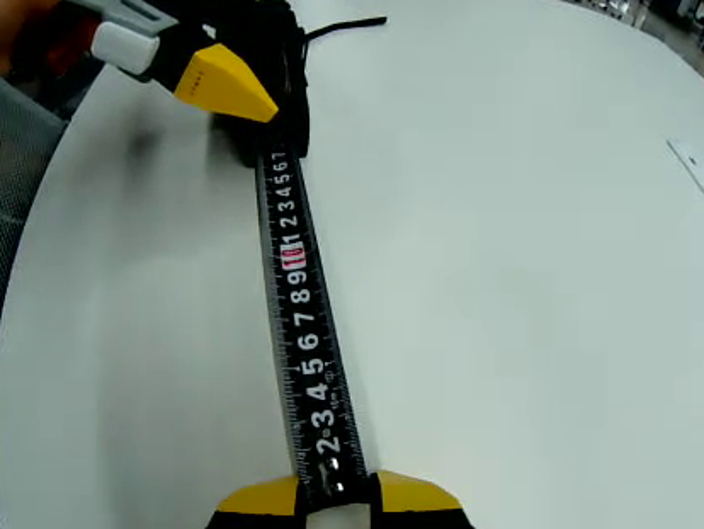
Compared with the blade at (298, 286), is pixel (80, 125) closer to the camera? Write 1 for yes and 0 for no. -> 0
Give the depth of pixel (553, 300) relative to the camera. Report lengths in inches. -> 6.0 in.
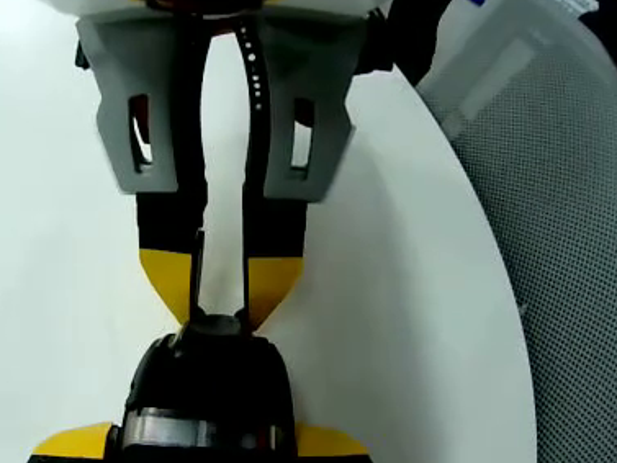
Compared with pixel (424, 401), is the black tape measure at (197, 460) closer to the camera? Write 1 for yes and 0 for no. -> 1
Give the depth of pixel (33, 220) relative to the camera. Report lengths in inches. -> 6.5 in.
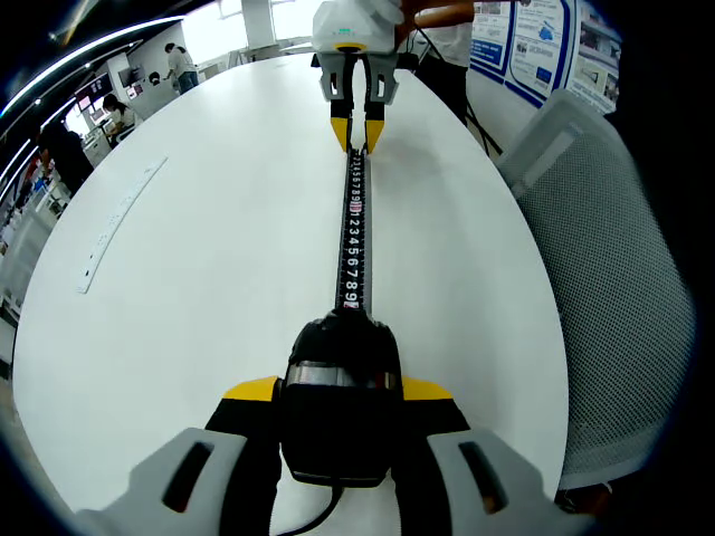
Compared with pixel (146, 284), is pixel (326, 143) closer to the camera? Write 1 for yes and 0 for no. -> 0
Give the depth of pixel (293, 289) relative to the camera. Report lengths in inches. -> 7.0 in.
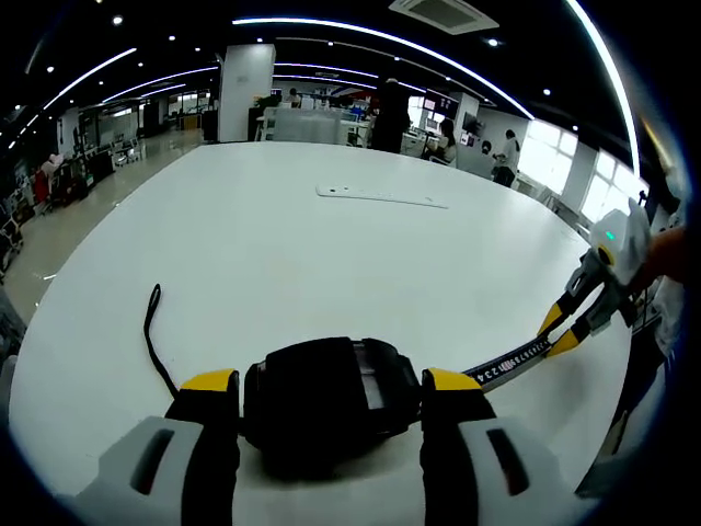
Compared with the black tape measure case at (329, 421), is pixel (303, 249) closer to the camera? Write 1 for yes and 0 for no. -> 0
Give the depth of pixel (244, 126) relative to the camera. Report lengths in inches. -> 159.4 in.
